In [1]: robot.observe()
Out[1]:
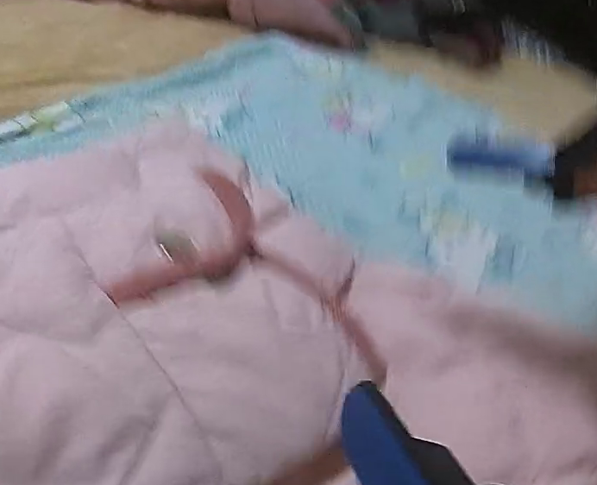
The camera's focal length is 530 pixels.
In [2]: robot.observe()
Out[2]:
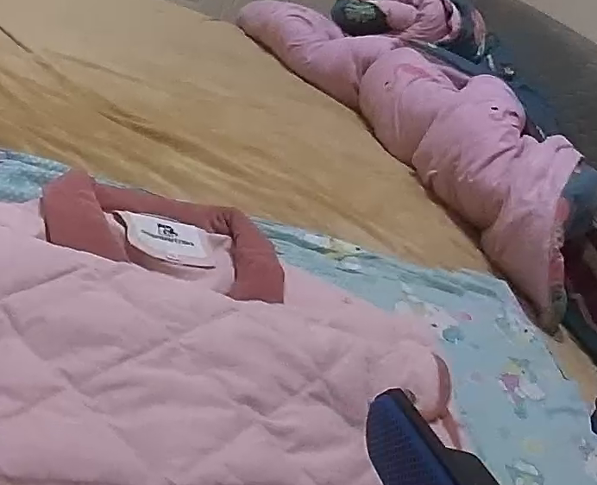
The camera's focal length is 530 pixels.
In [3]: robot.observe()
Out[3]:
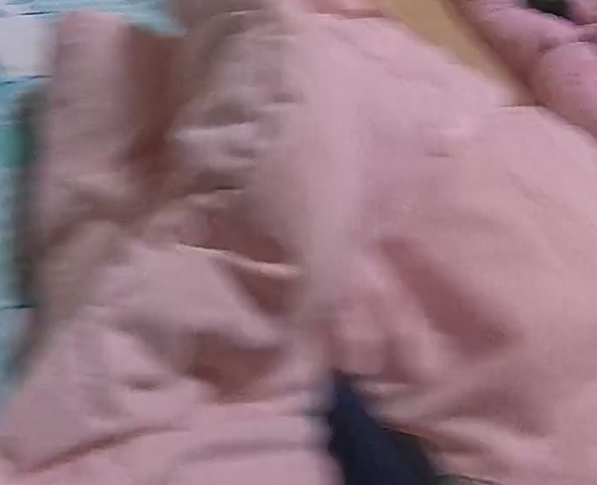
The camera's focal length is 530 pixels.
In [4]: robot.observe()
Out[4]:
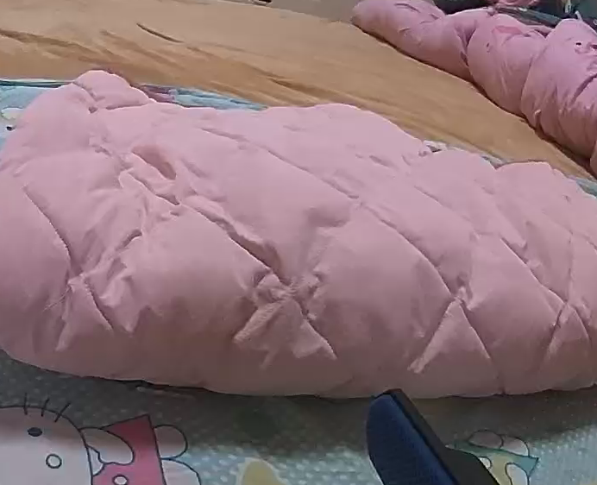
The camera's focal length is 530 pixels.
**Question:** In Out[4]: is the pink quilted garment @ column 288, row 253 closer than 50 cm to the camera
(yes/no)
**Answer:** Yes.

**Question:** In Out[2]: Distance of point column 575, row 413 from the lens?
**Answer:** It's roughly 69.1 cm from the lens.

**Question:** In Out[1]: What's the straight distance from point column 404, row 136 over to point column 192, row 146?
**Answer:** About 26.6 cm apart.

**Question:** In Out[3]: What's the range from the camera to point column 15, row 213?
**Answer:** Roughly 13.6 cm.

